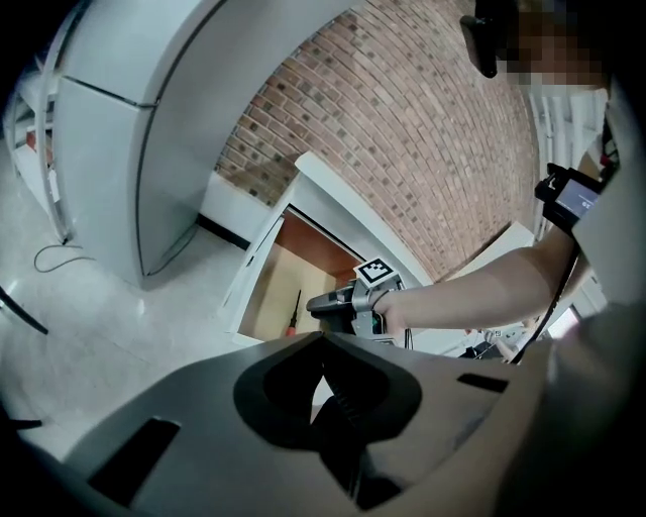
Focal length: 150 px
Comparing the surface at (260, 283) and the brick wall near (425, 132), the more distant object is the brick wall near (425, 132).
The screwdriver near (294, 311) lies at roughly 37.5 cm from the camera.
The Euclidean distance from the screwdriver near (294, 311) to the brick wall near (425, 132) measures 107.9 cm.
From the lens, the drawer near (265, 294) is about 34.1 cm away.
From the lens, the surface at (373, 242) is about 37.3 cm away.
From the drawer near (265, 294) to the surface at (307, 189) it is 25.1 cm.
When the surface at (307, 189) and the surface at (357, 332) are compared by camera distance, the farther is the surface at (307, 189).
The surface at (260, 283) and the surface at (290, 179) are 64.4 cm apart.
